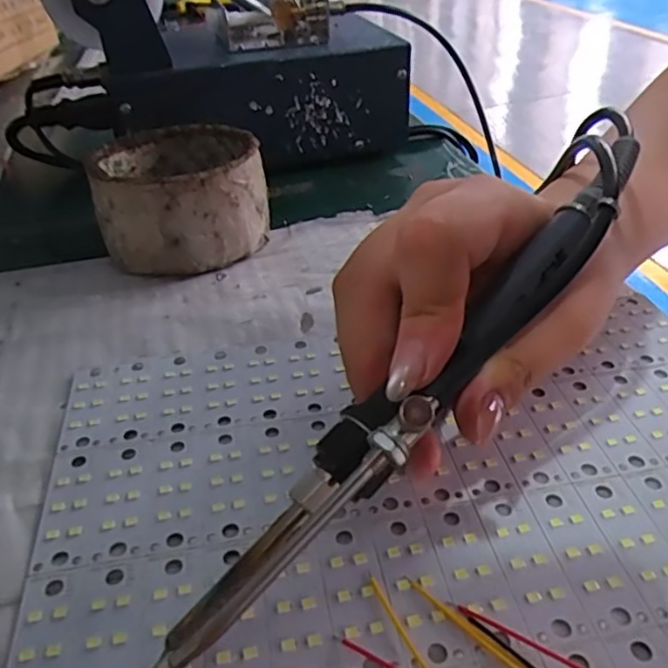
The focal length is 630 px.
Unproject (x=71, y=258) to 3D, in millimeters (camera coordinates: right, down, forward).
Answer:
(-135, -39, 323)

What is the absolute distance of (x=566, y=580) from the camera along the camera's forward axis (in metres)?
0.168

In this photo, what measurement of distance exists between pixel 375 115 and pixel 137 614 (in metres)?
0.325

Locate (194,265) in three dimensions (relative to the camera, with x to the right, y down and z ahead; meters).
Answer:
(-0.066, -0.032, 0.299)

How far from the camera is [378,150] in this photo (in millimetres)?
414

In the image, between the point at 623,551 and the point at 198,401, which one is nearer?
the point at 623,551

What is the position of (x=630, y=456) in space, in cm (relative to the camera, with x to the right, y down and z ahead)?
(9.5, 3.9, 20.2)

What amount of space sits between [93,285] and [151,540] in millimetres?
157

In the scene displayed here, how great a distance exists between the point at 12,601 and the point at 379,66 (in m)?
0.336

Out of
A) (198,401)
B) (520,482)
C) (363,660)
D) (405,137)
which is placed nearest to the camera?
(363,660)

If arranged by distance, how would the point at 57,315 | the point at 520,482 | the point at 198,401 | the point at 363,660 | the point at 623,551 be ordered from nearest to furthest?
the point at 363,660 < the point at 623,551 < the point at 520,482 < the point at 198,401 < the point at 57,315

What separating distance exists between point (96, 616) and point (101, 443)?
6.4 cm

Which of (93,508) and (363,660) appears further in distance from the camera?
(93,508)

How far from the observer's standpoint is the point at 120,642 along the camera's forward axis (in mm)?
159

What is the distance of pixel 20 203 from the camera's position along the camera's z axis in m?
0.384

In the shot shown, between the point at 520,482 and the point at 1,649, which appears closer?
the point at 1,649

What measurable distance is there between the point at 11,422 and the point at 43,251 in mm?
132

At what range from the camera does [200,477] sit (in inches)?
7.93

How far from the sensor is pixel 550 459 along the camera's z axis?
203 mm

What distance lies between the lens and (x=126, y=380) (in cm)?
23.9

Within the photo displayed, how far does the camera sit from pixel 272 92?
1.207 feet

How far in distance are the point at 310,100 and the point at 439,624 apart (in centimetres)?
31.0

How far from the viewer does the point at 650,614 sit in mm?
160
